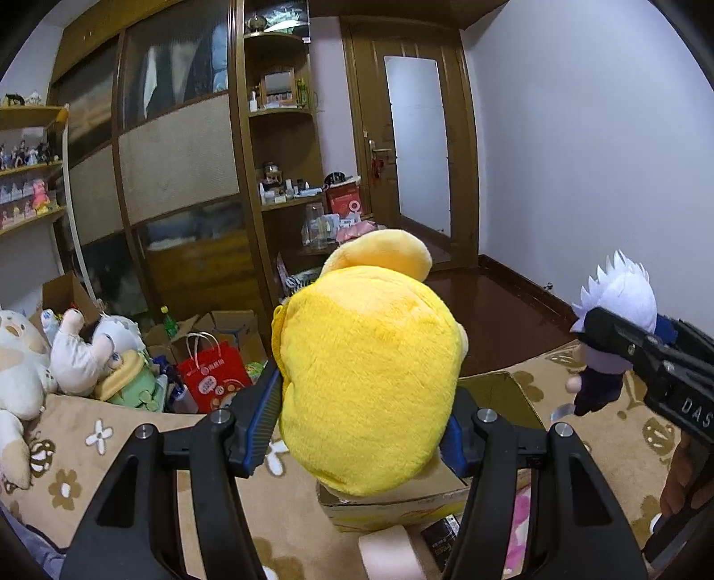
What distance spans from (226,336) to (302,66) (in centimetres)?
136.8

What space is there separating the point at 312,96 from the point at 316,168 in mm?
412

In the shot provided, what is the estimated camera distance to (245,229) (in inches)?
47.63

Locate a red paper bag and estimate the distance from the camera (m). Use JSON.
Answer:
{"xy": [214, 379], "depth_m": 0.835}

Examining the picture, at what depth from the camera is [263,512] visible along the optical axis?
25.9 centimetres

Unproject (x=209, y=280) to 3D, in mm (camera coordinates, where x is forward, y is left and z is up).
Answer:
(1280, 738, 57)

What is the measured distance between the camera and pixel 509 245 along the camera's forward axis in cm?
171.6

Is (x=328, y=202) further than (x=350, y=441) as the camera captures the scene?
Yes

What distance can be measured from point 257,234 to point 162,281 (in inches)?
25.42

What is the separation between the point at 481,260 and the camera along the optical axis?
6.807 ft

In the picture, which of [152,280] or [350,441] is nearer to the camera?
[350,441]

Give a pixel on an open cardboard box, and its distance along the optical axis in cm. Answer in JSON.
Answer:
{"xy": [496, 391], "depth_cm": 32.2}

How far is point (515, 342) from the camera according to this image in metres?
1.229

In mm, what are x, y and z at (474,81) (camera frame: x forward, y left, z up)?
(1481, -915, 1591)

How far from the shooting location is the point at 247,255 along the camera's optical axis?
125.2cm

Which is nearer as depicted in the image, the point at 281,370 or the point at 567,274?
the point at 281,370

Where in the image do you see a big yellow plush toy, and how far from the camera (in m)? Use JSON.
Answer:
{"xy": [371, 370], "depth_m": 0.074}

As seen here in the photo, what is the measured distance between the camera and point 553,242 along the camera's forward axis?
1.275 metres

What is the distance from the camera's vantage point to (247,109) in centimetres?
92.5

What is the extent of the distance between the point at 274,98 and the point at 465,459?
1.512 m

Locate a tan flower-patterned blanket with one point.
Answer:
[89, 451]
